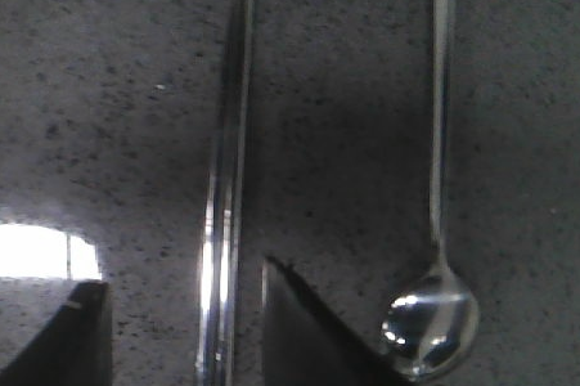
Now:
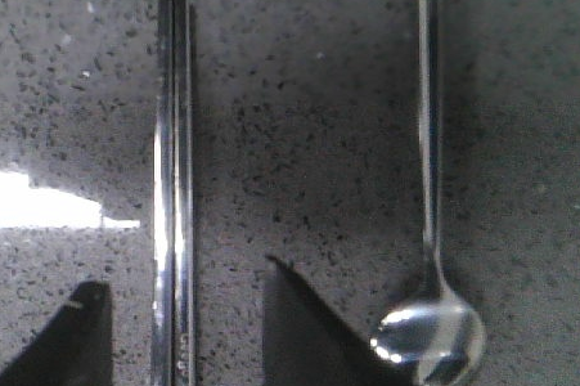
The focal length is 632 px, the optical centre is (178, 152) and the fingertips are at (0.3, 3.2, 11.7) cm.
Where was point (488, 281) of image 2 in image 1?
[480, 271]
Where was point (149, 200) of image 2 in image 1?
[203, 194]
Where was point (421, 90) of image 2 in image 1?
[432, 109]
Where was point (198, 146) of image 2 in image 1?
[248, 149]
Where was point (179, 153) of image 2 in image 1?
[232, 155]
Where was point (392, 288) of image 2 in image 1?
[401, 276]
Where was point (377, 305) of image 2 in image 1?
[388, 290]
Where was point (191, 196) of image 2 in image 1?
[240, 192]
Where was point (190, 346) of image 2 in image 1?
[230, 323]
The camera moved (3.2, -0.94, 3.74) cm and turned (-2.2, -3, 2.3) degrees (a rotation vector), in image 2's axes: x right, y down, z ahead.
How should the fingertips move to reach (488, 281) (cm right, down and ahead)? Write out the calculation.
In image 1: (480, 271)
Lens distortion: small
Without the rotation = (480, 271) rotated by (2.2, 3, -2.3) degrees = (524, 236)
Disparity in y = 236 − 281 = -45 px
Pixels from centre = 236 − 152 = 84 px
Depth = (focal length × move down − pixels from centre × move ahead) / disparity = (632 × (-0.94) − 84 × 3.74) / (-45) = (-594.08 − 314.16) / (-45) = -908.24 / (-45) = 20.2 cm
Right of the camera = (x − centre x) × depth / focal length = (488 − 178) × 20.2 / 632 = 9.9 cm
Down from the camera = (y − centre y) × depth / focal length = (281 − 152) × 20.2 / 632 = 4.1 cm
From the fingertips = (right, down, depth) − fingertips = (9.9, 4.1, 20.2) − (0.3, 3.2, 11.7) = (9.6, 0.9, 8.5) cm
Between the fingers? no
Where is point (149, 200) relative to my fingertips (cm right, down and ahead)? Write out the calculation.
In image 1: (203, 194)
Lens distortion: small
Without the rotation = (203, 194) rotated by (2.2, 3, -2.3) degrees = (237, 168)
Disparity in x = 237 − 149 = 88 px
Pixels from centre = 237 − 178 = 59 px
Depth = (focal length × move right − pixels from centre × move ahead) / disparity = (632 × 3.2 − 59 × 3.74) / 88 = (2022.4 − 220.66) / 88 = 1801.74 / 88 = 20.5 cm
Right of the camera = (x − centre x) × depth / focal length = (149 − 178) × 20.5 / 632 = -0.9 cm
Down from the camera = (y − centre y) × depth / focal length = (200 − 152) × 20.5 / 632 = 1.6 cm
From the fingertips = (right, down, depth) − fingertips = (-0.9, 1.6, 20.5) − (0.3, 3.2, 11.7) = (-1.2, -1.6, 8.8) cm
Between the fingers? no
